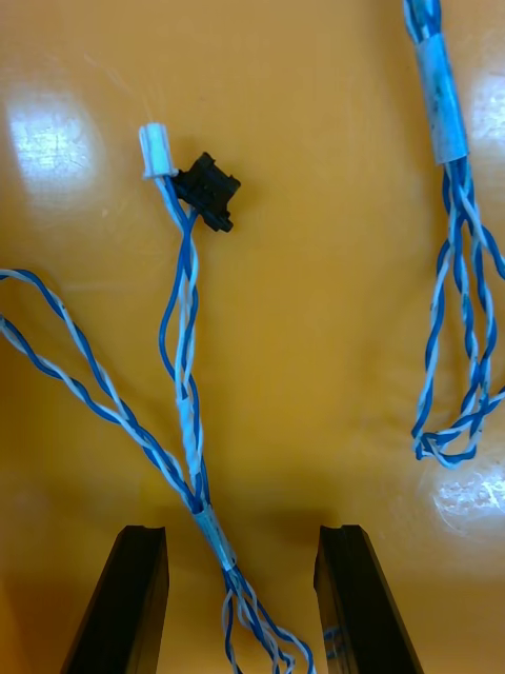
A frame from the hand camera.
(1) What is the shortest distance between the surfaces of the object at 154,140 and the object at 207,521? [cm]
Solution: 7.2
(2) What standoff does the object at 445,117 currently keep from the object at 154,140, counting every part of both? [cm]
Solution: 4.2
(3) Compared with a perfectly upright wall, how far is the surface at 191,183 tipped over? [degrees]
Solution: 89
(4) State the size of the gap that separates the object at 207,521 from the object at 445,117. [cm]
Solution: 8.6
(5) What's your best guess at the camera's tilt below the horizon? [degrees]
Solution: 71
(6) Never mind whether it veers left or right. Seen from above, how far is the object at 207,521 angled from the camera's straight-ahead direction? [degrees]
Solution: 22
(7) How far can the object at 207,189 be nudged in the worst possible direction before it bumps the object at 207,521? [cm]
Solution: 6.3
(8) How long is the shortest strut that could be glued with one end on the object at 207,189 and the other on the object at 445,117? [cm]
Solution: 3.4
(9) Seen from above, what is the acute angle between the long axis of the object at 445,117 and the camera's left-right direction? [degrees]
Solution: 69
